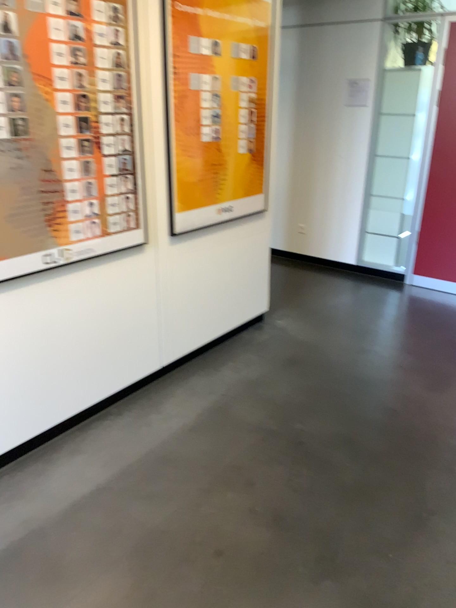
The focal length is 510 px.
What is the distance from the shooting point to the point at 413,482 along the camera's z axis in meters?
2.20

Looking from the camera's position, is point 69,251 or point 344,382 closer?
point 69,251

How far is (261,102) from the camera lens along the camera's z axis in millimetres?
3094

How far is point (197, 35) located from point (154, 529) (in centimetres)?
229

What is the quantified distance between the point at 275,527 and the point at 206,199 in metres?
1.75

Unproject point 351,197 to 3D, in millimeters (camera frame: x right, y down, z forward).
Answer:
(1162, -935, 4723)

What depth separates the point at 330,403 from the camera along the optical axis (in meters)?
2.79

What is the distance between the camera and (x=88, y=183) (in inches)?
87.3

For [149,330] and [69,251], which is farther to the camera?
[149,330]

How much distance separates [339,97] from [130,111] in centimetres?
281

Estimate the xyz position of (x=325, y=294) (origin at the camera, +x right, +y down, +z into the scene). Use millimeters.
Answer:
(850, -24, 4375)

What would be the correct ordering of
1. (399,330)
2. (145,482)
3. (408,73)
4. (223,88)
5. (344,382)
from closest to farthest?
(145,482), (223,88), (344,382), (399,330), (408,73)

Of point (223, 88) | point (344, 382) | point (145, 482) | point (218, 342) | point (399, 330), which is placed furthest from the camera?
point (399, 330)

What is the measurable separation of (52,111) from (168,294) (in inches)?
46.1

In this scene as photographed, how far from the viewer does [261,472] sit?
2246mm

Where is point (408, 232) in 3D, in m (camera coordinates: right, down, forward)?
(1.63, -0.58, 4.55)

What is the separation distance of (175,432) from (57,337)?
748 millimetres

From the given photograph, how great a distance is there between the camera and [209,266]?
3084 millimetres

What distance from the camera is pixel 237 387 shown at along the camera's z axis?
2.94 m

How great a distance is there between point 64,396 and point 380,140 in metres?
3.53

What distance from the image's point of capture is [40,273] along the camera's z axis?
2.15 m

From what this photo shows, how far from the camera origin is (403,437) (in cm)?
251

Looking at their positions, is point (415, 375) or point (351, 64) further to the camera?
point (351, 64)
